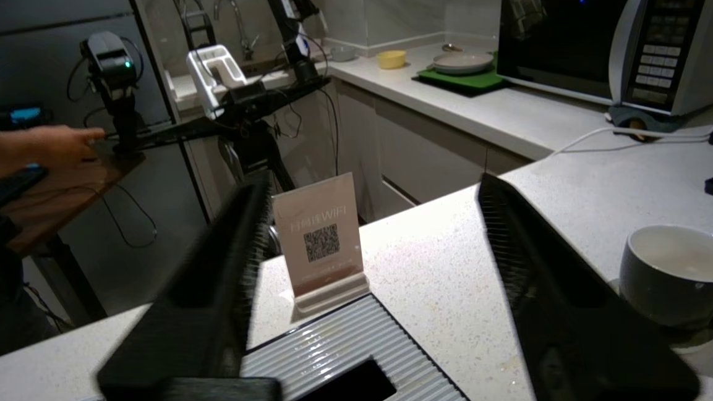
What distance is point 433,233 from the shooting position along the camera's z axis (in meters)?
0.617

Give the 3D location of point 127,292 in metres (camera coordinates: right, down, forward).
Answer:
(-0.992, 0.399, 1.689)

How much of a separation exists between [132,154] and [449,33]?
1.400 meters

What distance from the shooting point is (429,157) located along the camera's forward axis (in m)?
1.278

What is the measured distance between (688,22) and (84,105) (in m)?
1.642

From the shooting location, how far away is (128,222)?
1570mm

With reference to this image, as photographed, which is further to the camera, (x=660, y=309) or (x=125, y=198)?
(x=125, y=198)

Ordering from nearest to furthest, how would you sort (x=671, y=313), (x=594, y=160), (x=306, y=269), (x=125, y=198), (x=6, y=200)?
(x=671, y=313) → (x=306, y=269) → (x=594, y=160) → (x=6, y=200) → (x=125, y=198)

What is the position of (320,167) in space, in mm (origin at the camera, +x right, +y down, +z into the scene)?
(-171, -155, 1913)

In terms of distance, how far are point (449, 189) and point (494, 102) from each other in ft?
0.941

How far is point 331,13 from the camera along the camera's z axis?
6.180 ft

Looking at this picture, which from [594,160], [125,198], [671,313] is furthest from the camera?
[125,198]

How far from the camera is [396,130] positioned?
1.411m

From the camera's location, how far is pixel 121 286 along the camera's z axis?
5.453ft

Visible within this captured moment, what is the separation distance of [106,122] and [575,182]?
1310 millimetres

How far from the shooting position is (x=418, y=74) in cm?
132.4

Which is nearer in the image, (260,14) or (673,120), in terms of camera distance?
(673,120)

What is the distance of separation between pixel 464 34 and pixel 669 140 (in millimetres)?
1128

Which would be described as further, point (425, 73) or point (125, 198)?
point (125, 198)

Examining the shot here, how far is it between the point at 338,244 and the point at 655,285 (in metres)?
0.328

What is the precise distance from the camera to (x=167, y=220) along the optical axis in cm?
165.8

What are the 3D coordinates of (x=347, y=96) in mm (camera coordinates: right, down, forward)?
(-39, -434, 1679)

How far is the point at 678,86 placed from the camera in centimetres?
78.4
